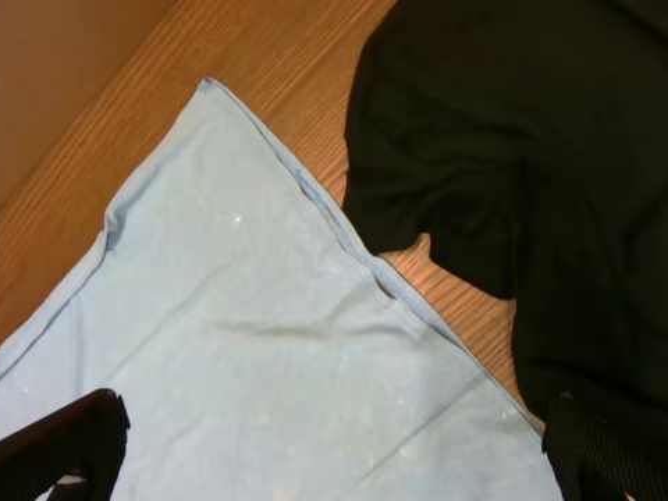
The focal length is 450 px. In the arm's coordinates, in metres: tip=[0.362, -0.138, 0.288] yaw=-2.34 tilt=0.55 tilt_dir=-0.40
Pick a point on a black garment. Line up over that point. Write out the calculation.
Black garment: at (567, 124)
Where the gripper would land: (413, 316)
Offset right in the picture ≈ 0.122 m
Offset up in the picture ≈ 0.153 m
Picture right, in the arm's axes = (cos(yaw), sin(yaw)) = (cos(-2.34), sin(-2.34)) = (-0.696, -0.718)
Picture up, in the arm's axes = (-sin(yaw), cos(yaw)) = (0.718, -0.696)
Move = offset right · picture right + offset up · picture up = 0.122 · (-0.696, -0.718) + 0.153 · (0.718, -0.696) = (0.025, -0.194) m
Target = tip + move = (0.362, -0.138) + (0.025, -0.194) = (0.387, -0.332) m
Distance to move = √(0.025² + (-0.194)²) = 0.196 m
Lined up before the move (within 0.02 m)? 0.196 ≥ 0.02, so no
